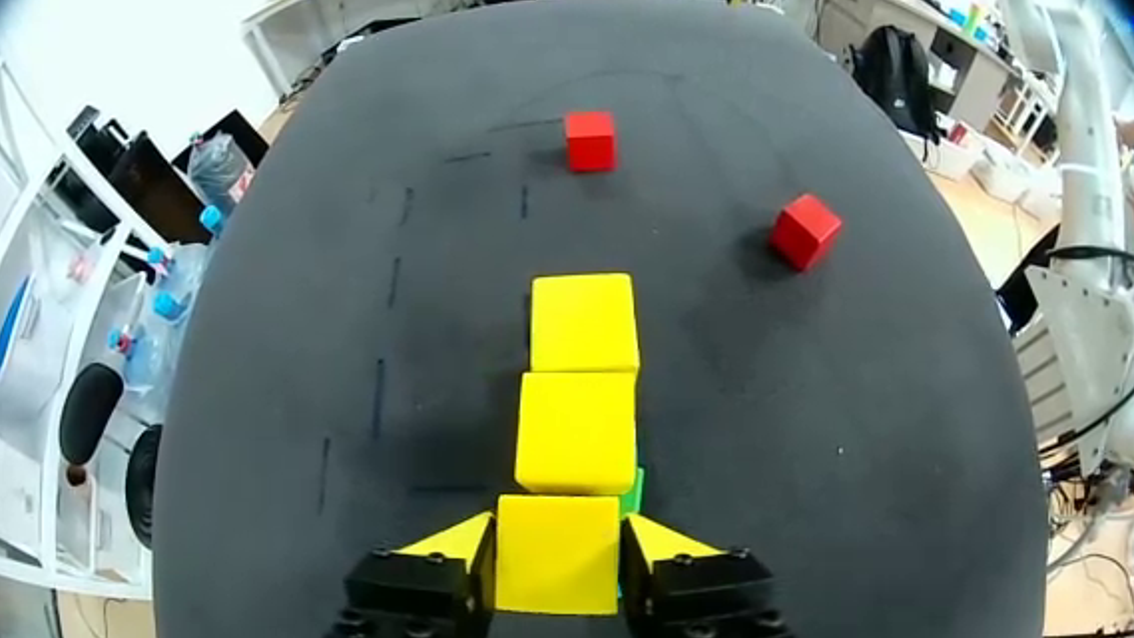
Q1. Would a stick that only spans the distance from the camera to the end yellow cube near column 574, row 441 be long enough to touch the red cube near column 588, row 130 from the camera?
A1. no

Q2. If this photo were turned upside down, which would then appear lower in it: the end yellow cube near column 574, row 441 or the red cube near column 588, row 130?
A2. the red cube

